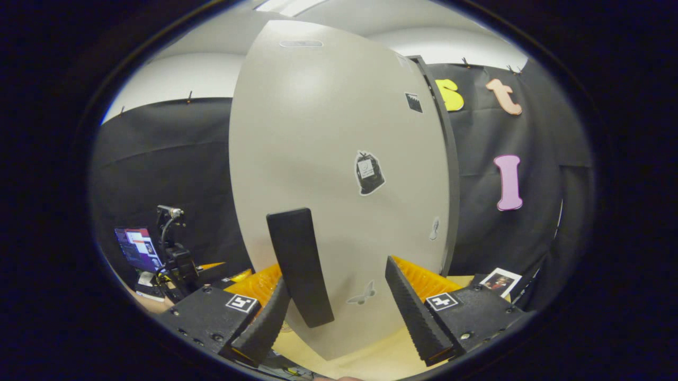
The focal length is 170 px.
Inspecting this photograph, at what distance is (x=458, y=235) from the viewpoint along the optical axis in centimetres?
68.9

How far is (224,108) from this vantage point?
818 millimetres

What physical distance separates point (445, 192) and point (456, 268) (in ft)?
2.297

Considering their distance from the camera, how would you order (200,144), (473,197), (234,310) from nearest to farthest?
(234,310), (473,197), (200,144)

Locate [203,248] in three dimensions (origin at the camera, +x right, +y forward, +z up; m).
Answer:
(-0.864, 0.859, -0.308)

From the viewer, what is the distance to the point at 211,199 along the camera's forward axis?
0.865 metres

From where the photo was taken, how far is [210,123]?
79.6 cm

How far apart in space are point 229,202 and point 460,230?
48.94 inches

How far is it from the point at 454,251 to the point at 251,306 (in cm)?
92.5

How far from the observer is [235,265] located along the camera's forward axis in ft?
2.853

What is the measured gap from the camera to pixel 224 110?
32.22 inches

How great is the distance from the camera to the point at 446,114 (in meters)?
0.267

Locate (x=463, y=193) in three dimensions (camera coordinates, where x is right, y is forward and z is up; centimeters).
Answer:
(59.9, 66.1, 6.9)

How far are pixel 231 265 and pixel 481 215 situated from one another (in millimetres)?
1398

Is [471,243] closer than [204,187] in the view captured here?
Yes

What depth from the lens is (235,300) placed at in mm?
68

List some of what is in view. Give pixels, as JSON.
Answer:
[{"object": "dark handle", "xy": [299, 267]}]

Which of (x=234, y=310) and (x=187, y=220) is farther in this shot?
(x=187, y=220)
